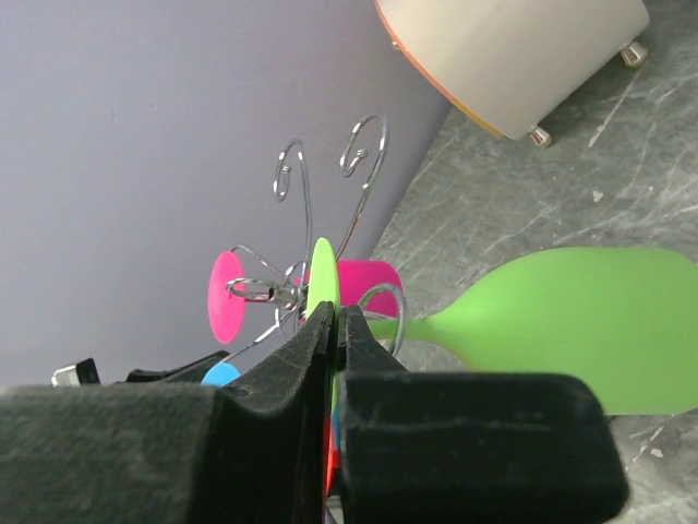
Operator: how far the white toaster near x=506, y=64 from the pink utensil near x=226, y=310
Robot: 34.3 centimetres
